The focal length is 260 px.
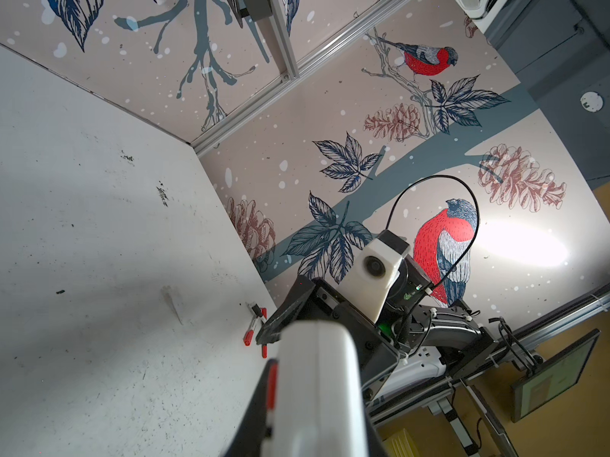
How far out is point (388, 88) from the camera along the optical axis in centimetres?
80.4

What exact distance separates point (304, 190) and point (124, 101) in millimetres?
524

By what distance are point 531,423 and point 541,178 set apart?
69.0cm

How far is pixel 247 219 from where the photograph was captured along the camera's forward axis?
2.927 feet

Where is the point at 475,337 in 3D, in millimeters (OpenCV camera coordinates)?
(298, 177, 456)

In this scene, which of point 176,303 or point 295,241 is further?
point 295,241

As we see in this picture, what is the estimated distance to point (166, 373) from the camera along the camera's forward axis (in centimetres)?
35.3

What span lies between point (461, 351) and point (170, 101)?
2.858ft

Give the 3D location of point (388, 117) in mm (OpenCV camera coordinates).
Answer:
(262, -325, 802)

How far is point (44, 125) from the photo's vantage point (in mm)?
373

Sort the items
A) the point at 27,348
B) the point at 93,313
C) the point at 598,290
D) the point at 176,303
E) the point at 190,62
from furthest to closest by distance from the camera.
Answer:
the point at 598,290, the point at 190,62, the point at 176,303, the point at 93,313, the point at 27,348

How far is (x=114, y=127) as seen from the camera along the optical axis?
1.715ft

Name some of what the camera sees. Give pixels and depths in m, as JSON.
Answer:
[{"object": "bright glare", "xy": [521, 246], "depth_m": 0.739}]

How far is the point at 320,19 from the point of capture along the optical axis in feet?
2.405

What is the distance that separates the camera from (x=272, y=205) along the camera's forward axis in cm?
87.5

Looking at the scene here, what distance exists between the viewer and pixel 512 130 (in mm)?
733

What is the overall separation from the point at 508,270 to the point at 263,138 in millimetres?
845

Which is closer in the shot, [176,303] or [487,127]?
[176,303]
